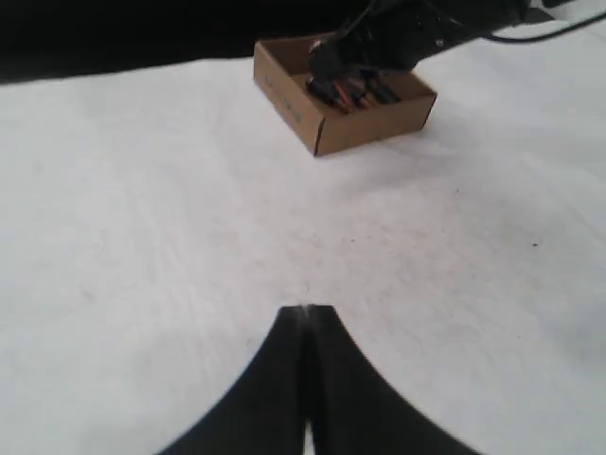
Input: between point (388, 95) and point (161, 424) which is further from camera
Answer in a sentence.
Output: Point (388, 95) is the more distant one.
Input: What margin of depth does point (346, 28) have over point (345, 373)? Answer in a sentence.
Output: The gap is 14.1 inches.
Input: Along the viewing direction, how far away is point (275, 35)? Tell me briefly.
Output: Estimated at 26.0 inches.
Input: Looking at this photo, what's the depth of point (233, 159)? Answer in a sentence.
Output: The depth is 18.3 inches.
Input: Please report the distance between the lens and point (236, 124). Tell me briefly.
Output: 19.8 inches, roughly.
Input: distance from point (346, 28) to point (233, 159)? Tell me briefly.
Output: approx 6.5 inches
